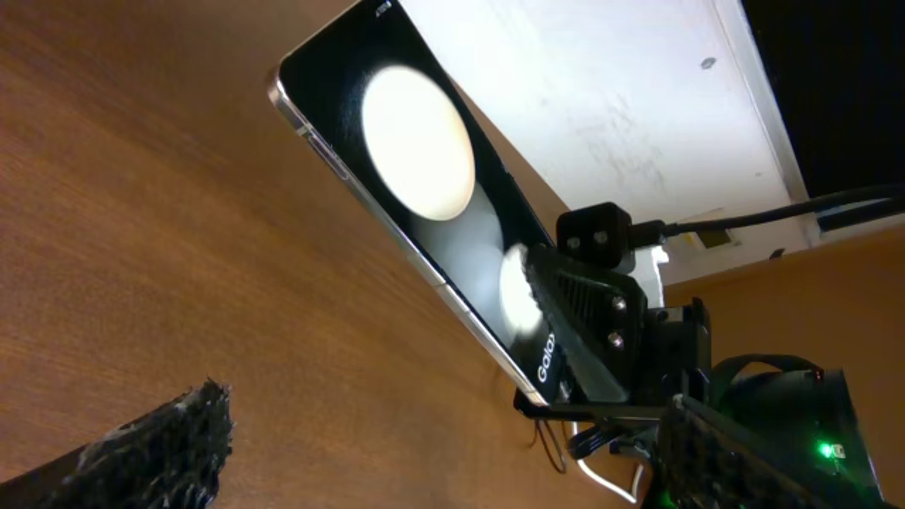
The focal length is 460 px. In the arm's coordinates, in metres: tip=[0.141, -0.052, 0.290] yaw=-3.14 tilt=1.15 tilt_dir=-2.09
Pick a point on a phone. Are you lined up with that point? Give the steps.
Phone: pixel (365, 98)
Going straight down, the gripper lands at: (73, 455)
Error right in the picture: about -0.015 m (as if seen from straight overhead; perspective puts the point's pixel right of the landing spot)
Error up in the picture: about 0.093 m
Picture right, in the arm's axes = (cos(yaw), sin(yaw)) = (cos(-3.14), sin(-3.14)) = (-1.000, -0.002)
Picture up, in the arm's axes = (-sin(yaw), cos(yaw)) = (0.002, -1.000)
Move = error right * picture right + error up * picture up = -0.015 * (-1.000, -0.002) + 0.093 * (0.002, -1.000) = (0.015, -0.093) m
Goal = tip + move = (0.141, -0.052) + (0.015, -0.093) = (0.156, -0.145) m
Distance to move = sqrt(0.015^2 + (-0.093)^2) = 0.094 m
Lined up (within 0.02 m)? 0.094 >= 0.02, so no
